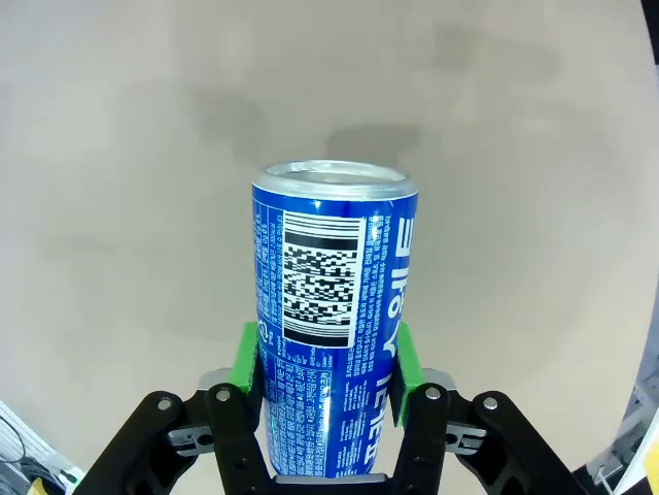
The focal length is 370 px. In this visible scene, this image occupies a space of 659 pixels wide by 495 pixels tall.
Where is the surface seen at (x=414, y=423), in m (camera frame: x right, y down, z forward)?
(0.022, 0.043, 0.088)

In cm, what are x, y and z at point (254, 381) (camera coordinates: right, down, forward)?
(-2.4, 4.0, 11.2)

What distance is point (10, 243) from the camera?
0.549 ft

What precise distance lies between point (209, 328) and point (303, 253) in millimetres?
132

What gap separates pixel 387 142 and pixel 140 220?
129 millimetres

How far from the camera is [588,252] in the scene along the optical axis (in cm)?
21.2

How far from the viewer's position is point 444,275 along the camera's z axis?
8.14 inches

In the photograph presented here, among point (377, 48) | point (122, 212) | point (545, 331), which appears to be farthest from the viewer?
point (545, 331)

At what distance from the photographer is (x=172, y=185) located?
0.17m

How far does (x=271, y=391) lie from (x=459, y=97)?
154mm

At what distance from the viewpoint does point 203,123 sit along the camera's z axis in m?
0.16

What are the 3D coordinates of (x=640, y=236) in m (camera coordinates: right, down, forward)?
(0.236, -0.014, 0.213)

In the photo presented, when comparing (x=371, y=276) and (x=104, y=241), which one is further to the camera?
(x=104, y=241)

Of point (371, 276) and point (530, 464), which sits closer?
point (530, 464)

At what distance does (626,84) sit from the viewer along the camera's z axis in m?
0.16

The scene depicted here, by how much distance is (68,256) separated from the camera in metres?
0.18

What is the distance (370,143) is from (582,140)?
0.425 ft

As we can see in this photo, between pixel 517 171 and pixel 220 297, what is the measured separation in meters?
0.18

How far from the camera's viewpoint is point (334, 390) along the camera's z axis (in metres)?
0.11

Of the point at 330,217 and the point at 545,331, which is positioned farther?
the point at 545,331

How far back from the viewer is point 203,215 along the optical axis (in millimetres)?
176

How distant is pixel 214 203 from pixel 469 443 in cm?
14.9

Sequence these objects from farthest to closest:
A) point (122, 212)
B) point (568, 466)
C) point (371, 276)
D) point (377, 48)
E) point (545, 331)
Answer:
point (568, 466) > point (545, 331) > point (122, 212) > point (377, 48) > point (371, 276)
